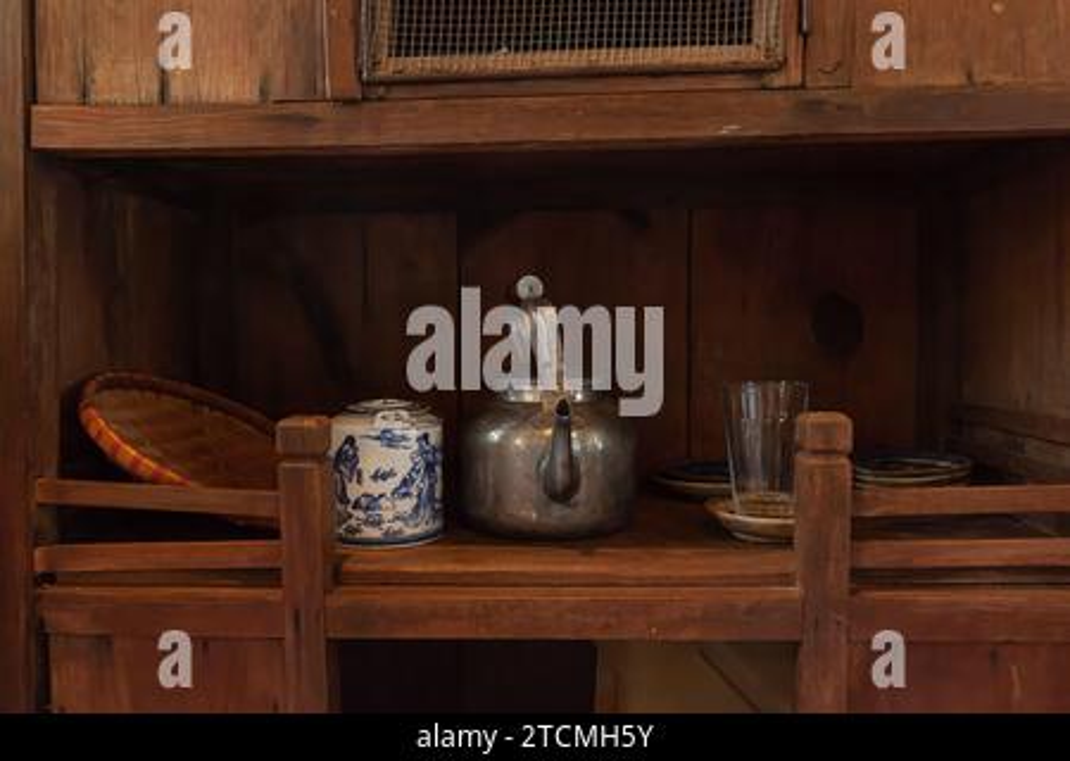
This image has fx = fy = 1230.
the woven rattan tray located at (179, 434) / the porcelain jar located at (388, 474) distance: 0.3 meters
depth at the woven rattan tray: 1.4 meters
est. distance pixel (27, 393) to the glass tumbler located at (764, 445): 0.7 meters
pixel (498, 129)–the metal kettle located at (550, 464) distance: 0.3 meters
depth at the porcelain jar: 1.2 meters
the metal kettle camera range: 1.2 meters
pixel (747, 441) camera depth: 1.3 meters
